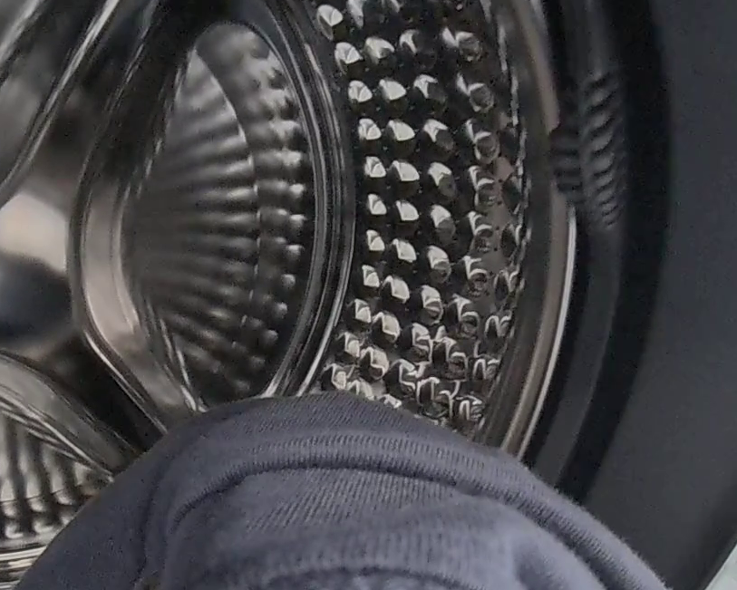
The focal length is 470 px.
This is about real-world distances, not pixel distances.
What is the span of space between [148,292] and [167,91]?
12.5 cm

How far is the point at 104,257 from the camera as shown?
9.29 inches

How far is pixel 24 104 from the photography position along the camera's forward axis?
183 millimetres

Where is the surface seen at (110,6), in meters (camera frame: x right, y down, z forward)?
(-0.127, -0.163, 0.207)

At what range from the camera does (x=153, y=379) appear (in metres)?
0.282

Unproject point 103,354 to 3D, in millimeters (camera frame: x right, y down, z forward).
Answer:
(-155, 35, 248)

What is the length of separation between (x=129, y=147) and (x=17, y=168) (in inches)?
2.58

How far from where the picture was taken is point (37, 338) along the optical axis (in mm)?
218

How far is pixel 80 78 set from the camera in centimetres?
20.3

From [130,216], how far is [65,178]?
0.046 m

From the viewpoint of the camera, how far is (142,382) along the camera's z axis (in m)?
0.274

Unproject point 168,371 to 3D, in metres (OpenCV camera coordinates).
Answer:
(-0.133, 0.052, 0.295)

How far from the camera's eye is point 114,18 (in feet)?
0.690

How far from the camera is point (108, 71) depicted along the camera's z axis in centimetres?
21.4

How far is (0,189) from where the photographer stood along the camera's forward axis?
184 millimetres

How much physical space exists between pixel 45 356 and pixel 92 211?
9.1cm

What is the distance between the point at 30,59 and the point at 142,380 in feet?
0.668

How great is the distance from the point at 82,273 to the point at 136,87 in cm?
11.1
